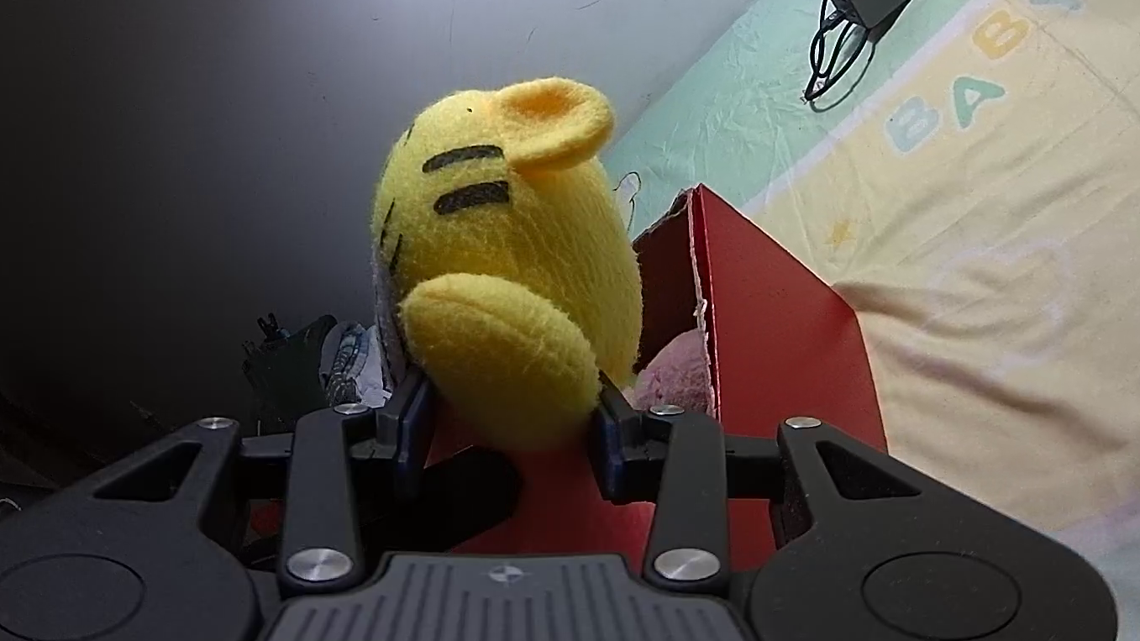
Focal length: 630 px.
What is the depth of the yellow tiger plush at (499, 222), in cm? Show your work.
Physical size ≈ 7.2 cm
Opposite edges: (478, 91), (537, 449)
Size in pixels = √((537 − 478)² + (449 − 91)²) = 363 px
Depth = focal length × physical size / size in pixels = 630 × 7.2 / 363 = 12.5 cm
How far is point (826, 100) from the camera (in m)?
0.41
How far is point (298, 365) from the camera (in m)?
0.88
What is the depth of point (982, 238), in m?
0.24
